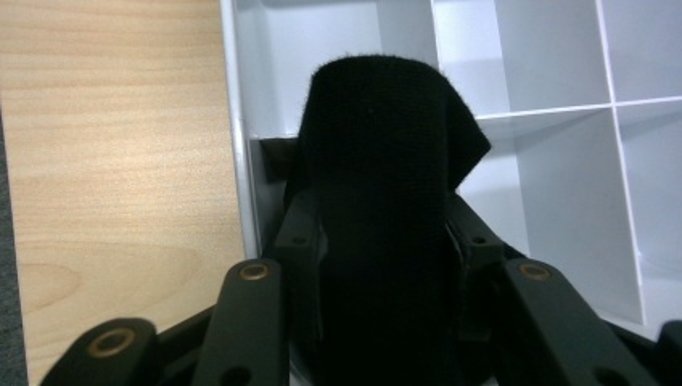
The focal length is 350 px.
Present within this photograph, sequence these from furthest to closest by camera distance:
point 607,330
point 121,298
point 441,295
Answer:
point 121,298 → point 441,295 → point 607,330

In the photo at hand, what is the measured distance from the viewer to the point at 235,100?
0.080 metres

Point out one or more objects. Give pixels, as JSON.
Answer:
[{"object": "black fuzzy strap", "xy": [378, 121]}]

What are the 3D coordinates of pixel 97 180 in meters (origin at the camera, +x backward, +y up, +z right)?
(-0.146, 0.005, -0.102)

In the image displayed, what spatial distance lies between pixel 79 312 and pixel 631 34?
0.931 feet

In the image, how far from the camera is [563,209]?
5.73 inches

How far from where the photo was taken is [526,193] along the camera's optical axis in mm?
167

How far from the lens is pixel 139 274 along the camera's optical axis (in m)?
0.147

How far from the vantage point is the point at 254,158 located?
0.085m

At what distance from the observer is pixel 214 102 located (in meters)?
0.154

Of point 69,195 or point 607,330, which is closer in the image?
point 607,330

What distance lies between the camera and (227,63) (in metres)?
0.080

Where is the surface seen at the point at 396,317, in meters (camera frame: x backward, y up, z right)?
(-0.077, -0.028, 0.013)

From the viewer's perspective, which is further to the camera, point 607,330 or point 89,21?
point 89,21

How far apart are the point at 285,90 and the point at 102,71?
78mm

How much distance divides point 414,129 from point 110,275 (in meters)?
0.142

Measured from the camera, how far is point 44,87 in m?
0.144

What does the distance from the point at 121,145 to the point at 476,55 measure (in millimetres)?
170
